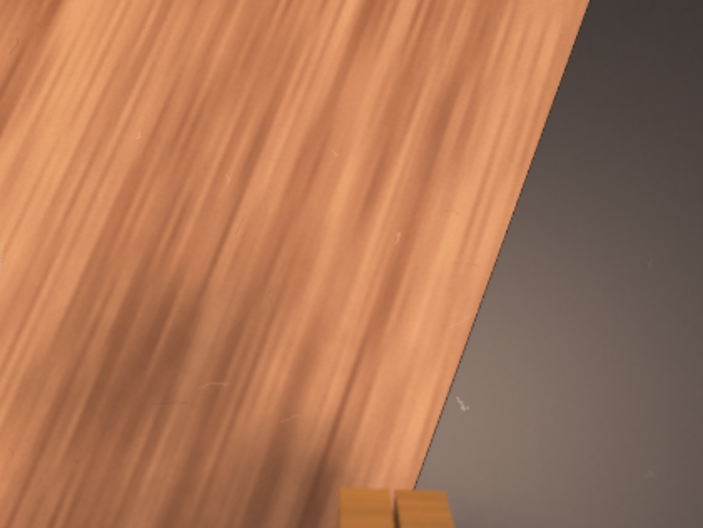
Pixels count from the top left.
The depth at the point at (453,156) is 16 cm.
The depth at the point at (172,72) is 17 cm.
Relative to the camera, the point at (311,323) sits at a depth of 15 cm.
The direct distance between the point at (47,69) and the point at (453,156) works out to 11 cm.
The vector from the point at (172,72) to the point at (538,376) has a length of 12 cm.
The distance from the camera to the point at (329,512) comes out to 14 cm.
